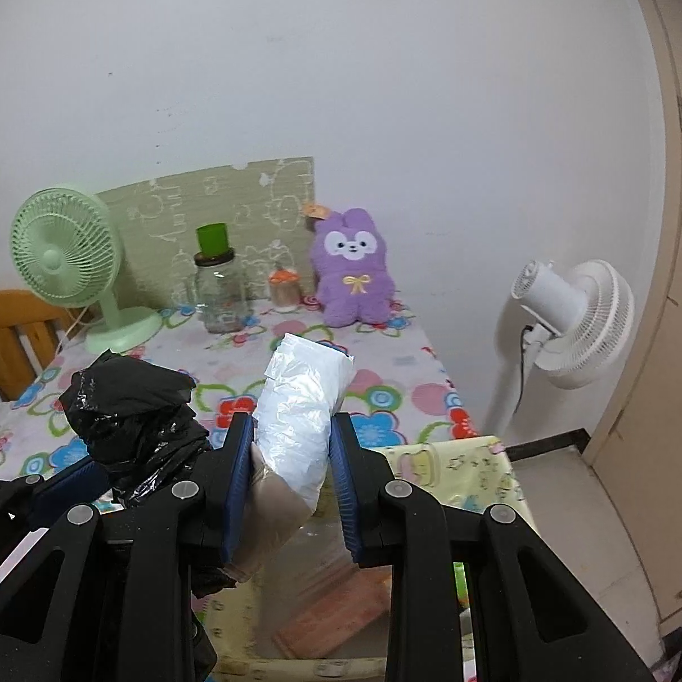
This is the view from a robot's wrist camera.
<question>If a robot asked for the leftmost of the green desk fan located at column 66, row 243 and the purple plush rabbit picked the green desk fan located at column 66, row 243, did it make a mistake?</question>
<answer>no</answer>
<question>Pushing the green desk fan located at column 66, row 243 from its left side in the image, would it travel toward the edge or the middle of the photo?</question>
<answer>the middle</answer>
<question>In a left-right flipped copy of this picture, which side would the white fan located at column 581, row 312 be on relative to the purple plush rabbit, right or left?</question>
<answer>left</answer>
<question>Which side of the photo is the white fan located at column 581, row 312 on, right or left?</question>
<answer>right</answer>
